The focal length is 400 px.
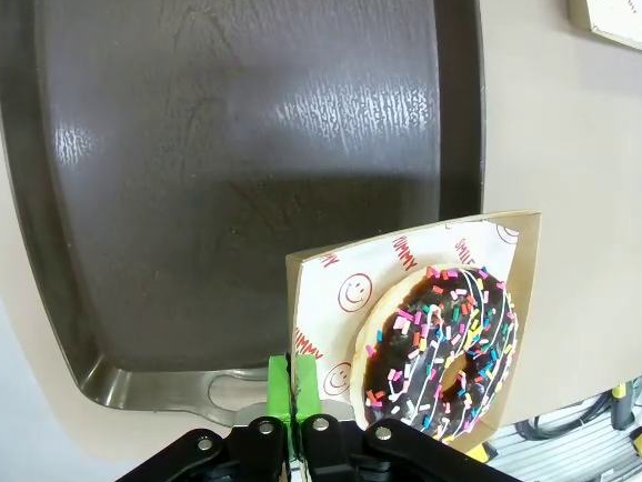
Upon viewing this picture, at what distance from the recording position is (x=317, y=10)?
8.13 inches

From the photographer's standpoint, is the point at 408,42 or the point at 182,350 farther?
the point at 182,350

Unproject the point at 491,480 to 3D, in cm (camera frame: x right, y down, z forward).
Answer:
(3.9, 5.4, 7.5)

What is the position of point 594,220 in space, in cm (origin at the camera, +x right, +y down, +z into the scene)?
(22.9, -1.9, 28.3)

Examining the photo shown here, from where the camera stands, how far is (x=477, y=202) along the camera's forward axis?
23.3 centimetres

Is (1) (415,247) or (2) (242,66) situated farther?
(2) (242,66)

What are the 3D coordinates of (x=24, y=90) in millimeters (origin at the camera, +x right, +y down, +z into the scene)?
(-182, -96, 190)

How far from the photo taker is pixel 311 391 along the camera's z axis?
12.1cm

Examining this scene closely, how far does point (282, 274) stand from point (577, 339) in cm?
28.7

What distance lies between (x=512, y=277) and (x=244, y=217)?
0.16 metres

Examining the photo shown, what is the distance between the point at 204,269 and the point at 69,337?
11.5cm

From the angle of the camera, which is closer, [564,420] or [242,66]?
[242,66]

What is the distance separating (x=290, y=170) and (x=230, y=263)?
0.233 ft

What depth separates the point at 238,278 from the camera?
257 mm

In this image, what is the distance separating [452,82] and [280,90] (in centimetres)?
10.3

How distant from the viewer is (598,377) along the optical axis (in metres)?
0.35

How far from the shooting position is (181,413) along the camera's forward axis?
0.29 metres

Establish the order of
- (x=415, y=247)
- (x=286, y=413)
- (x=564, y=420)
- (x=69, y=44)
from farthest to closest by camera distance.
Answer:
(x=564, y=420), (x=69, y=44), (x=415, y=247), (x=286, y=413)

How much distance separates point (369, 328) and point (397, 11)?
18.1 cm

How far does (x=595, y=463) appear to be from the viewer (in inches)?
26.38

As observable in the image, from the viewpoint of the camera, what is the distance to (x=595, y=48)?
9.20 inches

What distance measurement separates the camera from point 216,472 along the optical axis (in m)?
0.09

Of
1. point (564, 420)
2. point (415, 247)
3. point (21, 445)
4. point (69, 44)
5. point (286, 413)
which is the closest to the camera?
point (286, 413)
